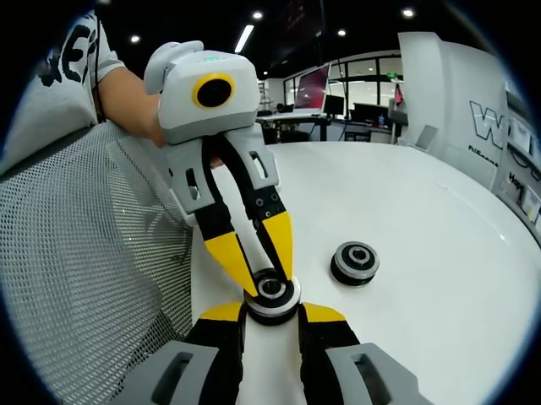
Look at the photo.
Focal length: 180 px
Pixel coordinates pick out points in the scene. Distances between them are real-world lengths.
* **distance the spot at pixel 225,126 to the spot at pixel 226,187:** 20 cm
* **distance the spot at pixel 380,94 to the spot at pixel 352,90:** 85 cm
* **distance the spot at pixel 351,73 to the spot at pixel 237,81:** 461 cm
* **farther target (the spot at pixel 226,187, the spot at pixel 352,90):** The spot at pixel 352,90
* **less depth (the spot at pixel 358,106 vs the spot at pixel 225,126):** The spot at pixel 225,126
